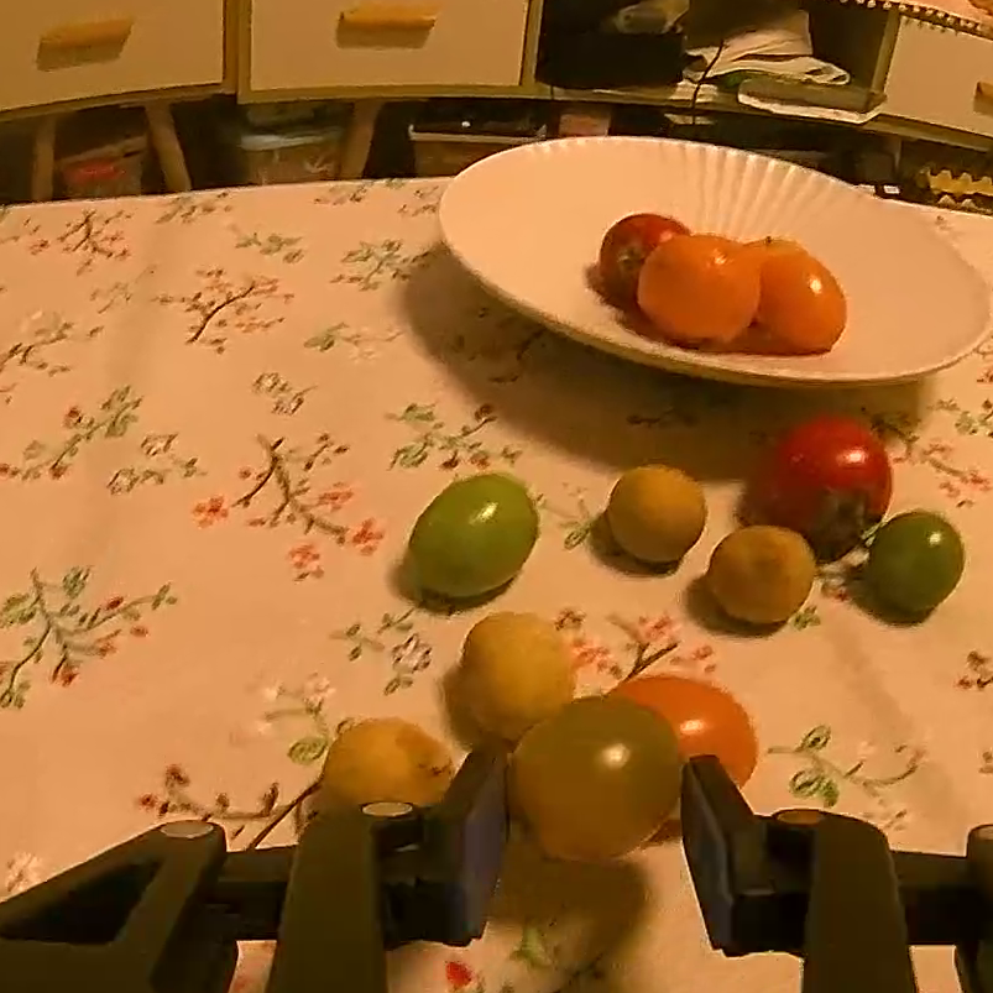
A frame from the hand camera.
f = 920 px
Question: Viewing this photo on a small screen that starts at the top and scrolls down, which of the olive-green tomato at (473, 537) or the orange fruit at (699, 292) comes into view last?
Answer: the olive-green tomato

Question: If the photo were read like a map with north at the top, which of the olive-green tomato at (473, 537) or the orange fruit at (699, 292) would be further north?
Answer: the orange fruit

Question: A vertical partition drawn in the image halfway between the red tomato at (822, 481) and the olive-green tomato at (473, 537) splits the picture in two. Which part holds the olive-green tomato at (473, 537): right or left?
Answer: left

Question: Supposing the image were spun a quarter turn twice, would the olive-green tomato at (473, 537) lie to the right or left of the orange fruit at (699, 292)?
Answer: right

